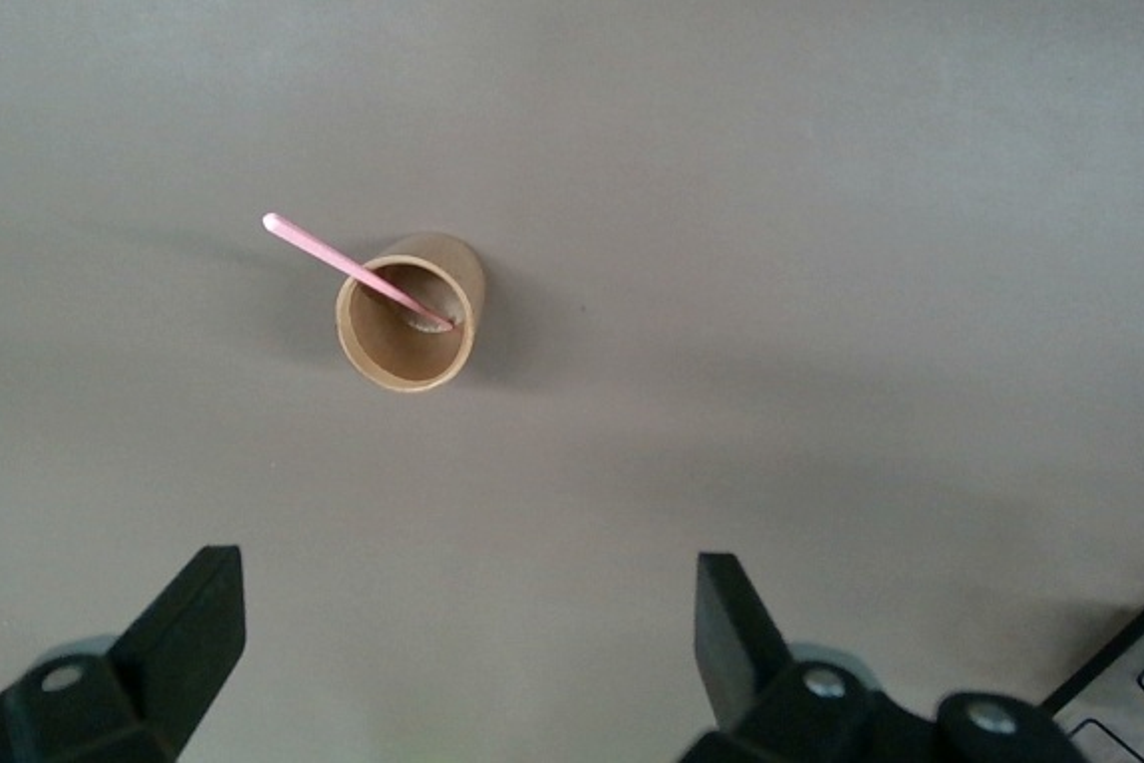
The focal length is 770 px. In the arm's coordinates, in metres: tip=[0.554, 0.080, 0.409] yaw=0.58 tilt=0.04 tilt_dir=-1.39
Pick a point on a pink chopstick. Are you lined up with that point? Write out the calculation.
Pink chopstick: at (276, 224)
Spot straight below the gripper: (515, 285)
Gap right in the image ≈ -0.107 m
Gap up in the image ≈ 0.059 m
Image right, in the arm's axes = (cos(yaw), sin(yaw)) = (cos(0.58), sin(0.58)) = (0.836, 0.548)
Image up, in the arm's axes = (-sin(yaw), cos(yaw)) = (-0.548, 0.836)
Move = gap right × image right + gap up × image up = -0.107 × (0.836, 0.548) + 0.059 × (-0.548, 0.836) = (-0.122, -0.009) m
Goal = tip + move = (0.554, 0.080) + (-0.122, -0.009) = (0.432, 0.071) m
Length of the move = √((-0.122)² + (-0.009)²) = 0.122 m
Lined up (within 0.02 m)? 0.122 ≥ 0.02, so no
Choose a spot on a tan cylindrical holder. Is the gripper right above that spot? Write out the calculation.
Tan cylindrical holder: at (391, 345)
Spot straight below the gripper: (515, 285)
Gap right in the image ≈ -0.079 m
Gap up in the image ≈ -0.029 m
Image right, in the arm's axes = (cos(yaw), sin(yaw)) = (cos(0.58), sin(0.58)) = (0.836, 0.548)
Image up, in the arm's axes = (-sin(yaw), cos(yaw)) = (-0.548, 0.836)
Move = gap right × image right + gap up × image up = -0.079 × (0.836, 0.548) + (-0.029) × (-0.548, 0.836) = (-0.050, -0.068) m
Goal = tip + move = (0.554, 0.080) + (-0.050, -0.068) = (0.504, 0.012) m
Length of the move = √((-0.050)² + (-0.068)²) = 0.084 m
Lined up (within 0.02 m)? 0.084 ≥ 0.02, so no
